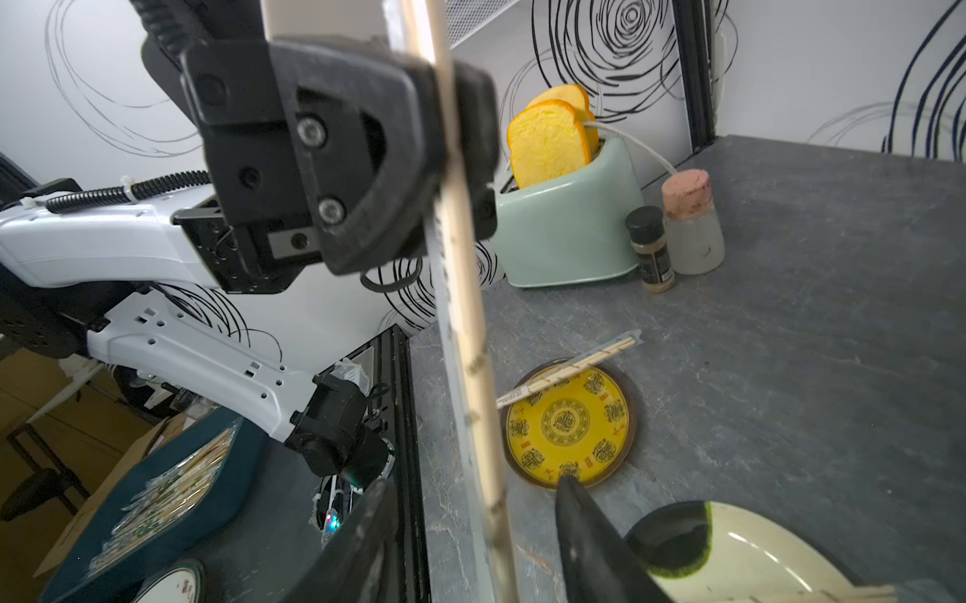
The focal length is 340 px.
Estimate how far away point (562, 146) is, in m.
0.434
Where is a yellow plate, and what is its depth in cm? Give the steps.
Position in the image: (568, 428)
Opposite edges: (548, 388), (593, 484)
Size in pixels = √((593 - 548)² + (484 - 388)²) = 106 px
Actual size ≈ 11.4 cm
Depth = focal length × actual size / size in pixels = 340 × 11.4 / 106 = 36.6 cm
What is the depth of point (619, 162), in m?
0.422
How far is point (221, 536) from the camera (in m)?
0.525
